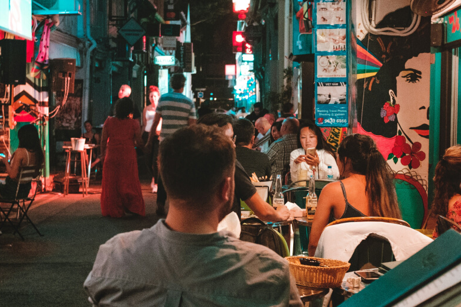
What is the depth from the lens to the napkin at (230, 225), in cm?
403.9
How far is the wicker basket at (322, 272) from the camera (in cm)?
268.6
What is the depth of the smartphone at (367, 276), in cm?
275.8
